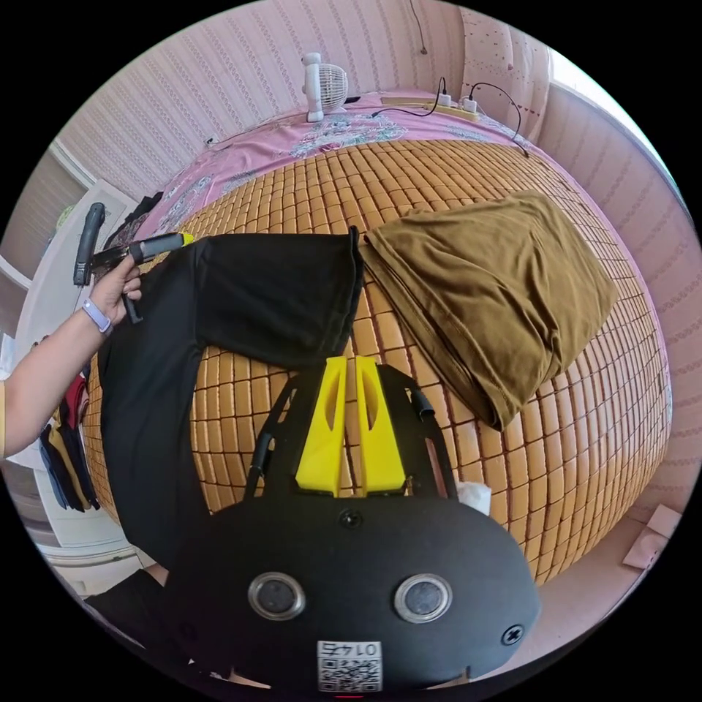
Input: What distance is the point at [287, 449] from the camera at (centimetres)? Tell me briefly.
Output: The camera is 6.7 centimeters from the point at [287, 449].
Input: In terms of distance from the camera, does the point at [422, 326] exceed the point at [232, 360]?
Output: no
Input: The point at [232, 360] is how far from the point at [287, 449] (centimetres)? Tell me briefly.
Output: Straight line: 20.8 centimeters.
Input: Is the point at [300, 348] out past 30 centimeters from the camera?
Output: no
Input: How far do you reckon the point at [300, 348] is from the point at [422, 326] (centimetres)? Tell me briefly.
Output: My estimate is 12.6 centimeters.
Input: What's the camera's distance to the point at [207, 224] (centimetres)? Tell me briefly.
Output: The depth is 34.4 centimeters.
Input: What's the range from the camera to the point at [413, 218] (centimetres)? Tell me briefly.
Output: The point at [413, 218] sits about 20.8 centimeters away.
